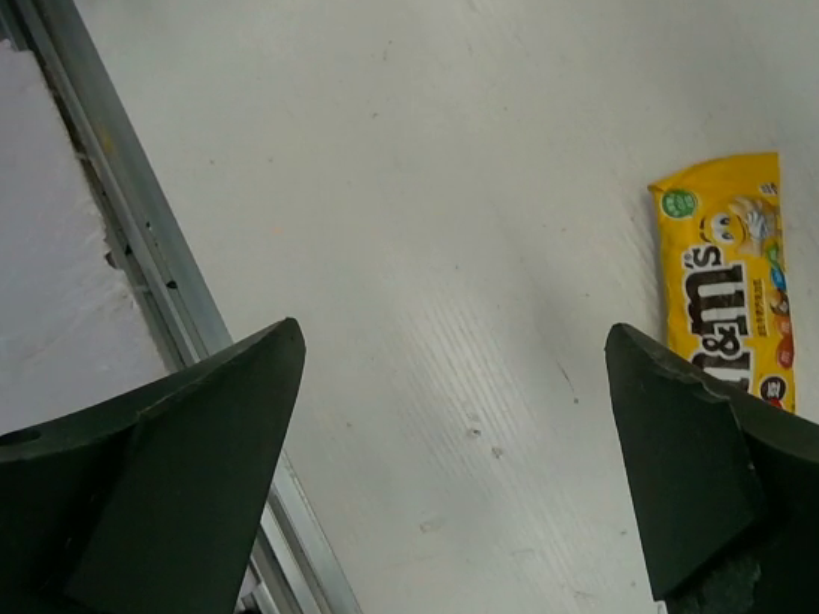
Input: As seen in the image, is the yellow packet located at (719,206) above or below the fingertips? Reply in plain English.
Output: The yellow packet located at (719,206) appears above the fingertips in the image.
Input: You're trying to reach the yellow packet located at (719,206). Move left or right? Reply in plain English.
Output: Confirmed: right.
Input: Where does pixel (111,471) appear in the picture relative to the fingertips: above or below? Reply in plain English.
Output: In the picture, pixel (111,471) is below the fingertips.
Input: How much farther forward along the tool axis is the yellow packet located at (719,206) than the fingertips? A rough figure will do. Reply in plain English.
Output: 11 centimeters in the pointing direction.
